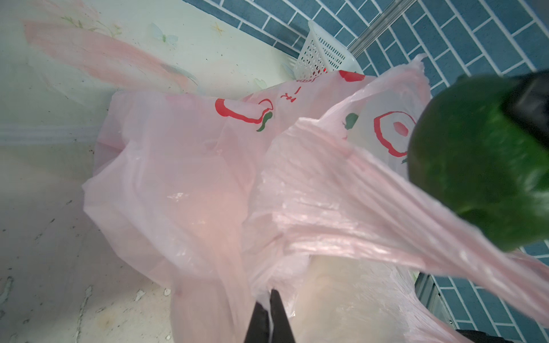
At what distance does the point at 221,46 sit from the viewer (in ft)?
1.319

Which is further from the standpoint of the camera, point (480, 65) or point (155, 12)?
point (480, 65)

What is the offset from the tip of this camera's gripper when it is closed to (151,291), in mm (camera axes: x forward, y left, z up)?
(90, 112, -46)

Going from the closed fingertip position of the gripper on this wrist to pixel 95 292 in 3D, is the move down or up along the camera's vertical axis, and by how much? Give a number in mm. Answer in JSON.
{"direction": "down", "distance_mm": 36}

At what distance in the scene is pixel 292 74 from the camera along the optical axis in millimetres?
566

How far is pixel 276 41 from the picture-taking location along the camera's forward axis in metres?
0.544

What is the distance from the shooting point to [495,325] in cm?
51.1

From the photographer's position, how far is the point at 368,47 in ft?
2.225

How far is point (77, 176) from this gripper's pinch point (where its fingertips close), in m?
0.210

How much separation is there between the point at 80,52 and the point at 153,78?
0.075m

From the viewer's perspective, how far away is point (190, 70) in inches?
12.62

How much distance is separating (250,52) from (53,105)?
396 millimetres

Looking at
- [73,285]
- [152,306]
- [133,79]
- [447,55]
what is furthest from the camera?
[447,55]

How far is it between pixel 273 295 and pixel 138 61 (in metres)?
0.332

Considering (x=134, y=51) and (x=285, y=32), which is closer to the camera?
(x=134, y=51)

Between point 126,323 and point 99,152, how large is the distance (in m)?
0.158

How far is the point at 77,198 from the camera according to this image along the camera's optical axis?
17.8 cm

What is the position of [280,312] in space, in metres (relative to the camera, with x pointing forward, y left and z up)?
(0.075, -0.005, -0.047)

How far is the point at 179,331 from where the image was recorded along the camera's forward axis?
18.3cm

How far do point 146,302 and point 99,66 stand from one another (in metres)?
0.261

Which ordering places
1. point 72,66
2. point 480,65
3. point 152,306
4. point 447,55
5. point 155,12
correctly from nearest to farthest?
point 152,306, point 72,66, point 155,12, point 480,65, point 447,55

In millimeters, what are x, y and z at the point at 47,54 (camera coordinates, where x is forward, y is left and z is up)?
(206, 236, 130)

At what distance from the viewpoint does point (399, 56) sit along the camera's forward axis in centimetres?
61.8

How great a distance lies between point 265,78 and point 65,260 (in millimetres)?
454

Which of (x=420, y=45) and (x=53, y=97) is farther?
(x=420, y=45)

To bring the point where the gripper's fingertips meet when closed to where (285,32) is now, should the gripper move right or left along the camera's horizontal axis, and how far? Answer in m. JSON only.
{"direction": "right", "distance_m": 0.046}

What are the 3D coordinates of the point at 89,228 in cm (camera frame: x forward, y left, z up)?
(17.5, 16.3, -3.8)
